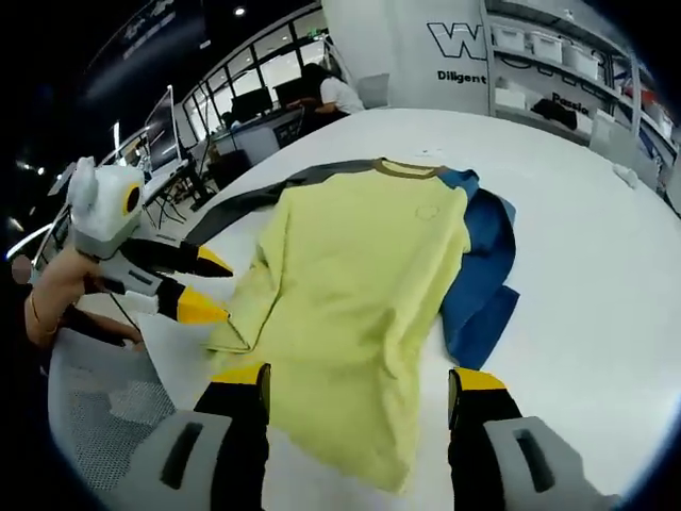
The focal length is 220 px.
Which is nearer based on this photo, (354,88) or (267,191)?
(267,191)

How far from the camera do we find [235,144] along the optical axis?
195.1 cm

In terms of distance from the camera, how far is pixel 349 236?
0.265 meters

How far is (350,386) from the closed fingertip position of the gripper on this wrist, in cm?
4.5

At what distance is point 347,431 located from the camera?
0.127 meters

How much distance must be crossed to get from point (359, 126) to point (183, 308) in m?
0.774

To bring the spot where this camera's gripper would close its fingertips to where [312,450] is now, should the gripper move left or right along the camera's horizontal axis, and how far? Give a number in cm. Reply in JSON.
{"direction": "left", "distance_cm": 4.0}

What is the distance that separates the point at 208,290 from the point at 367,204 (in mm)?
253

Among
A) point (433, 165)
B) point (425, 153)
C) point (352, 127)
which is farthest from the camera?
point (352, 127)

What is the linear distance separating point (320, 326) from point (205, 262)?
0.457 feet

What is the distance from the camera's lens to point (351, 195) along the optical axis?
1.081ft

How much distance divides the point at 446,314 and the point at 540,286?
0.379 ft

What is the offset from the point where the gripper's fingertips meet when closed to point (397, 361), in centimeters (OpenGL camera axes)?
(2.2, -1.5, -2.3)

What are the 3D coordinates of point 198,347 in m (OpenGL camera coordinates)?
(-0.176, -0.094, -0.200)

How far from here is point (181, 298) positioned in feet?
0.471

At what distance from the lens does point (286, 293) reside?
22.6cm

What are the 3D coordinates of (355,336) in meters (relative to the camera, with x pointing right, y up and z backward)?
(0.003, -0.060, -0.180)

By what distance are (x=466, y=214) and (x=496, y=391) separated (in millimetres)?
220

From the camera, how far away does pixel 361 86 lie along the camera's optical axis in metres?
1.682

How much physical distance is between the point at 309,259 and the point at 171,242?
162mm

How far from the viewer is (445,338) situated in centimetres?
16.1

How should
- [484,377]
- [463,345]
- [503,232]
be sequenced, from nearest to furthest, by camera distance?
1. [484,377]
2. [463,345]
3. [503,232]

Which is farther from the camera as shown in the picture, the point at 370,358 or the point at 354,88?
the point at 354,88

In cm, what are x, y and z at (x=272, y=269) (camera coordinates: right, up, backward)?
(-9.1, -0.5, -24.8)

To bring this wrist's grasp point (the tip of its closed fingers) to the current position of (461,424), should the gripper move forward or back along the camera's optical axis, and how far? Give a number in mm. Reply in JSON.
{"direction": "back", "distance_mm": 69}

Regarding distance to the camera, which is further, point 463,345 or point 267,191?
point 267,191

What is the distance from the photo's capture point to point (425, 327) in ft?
0.551
